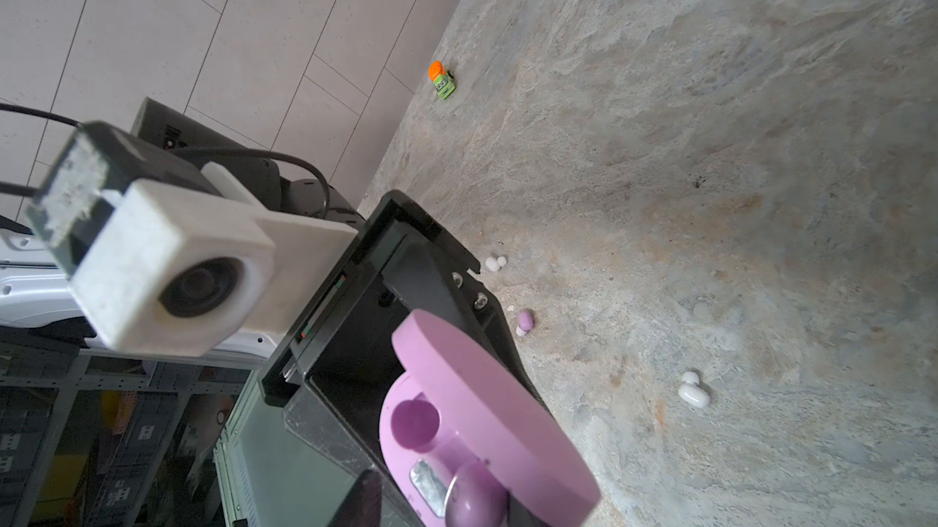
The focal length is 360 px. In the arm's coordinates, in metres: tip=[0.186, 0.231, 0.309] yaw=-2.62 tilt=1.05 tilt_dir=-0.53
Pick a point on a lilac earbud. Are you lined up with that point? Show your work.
Lilac earbud: at (474, 511)
Going straight down, the gripper lands at: (448, 489)
Gap right in the picture ~ 0.007 m
Gap up in the picture ~ -0.004 m
Picture right, in the arm's axes = (cos(yaw), sin(yaw)) = (cos(-2.62), sin(-2.62)) = (-0.867, -0.498)
Picture up, in the arm's axes = (-sin(yaw), cos(yaw)) = (0.498, -0.867)
Move = gap right * picture right + gap up * picture up = 0.007 * (-0.867, -0.498) + (-0.004) * (0.498, -0.867) = (-0.008, 0.000) m
Target = tip + move = (0.186, 0.231) + (-0.008, 0.000) = (0.178, 0.231) m
Length of the move = sqrt((-0.008)**2 + 0.000**2) = 0.008 m
Lined up (within 0.02 m)? 0.008 < 0.02, so yes
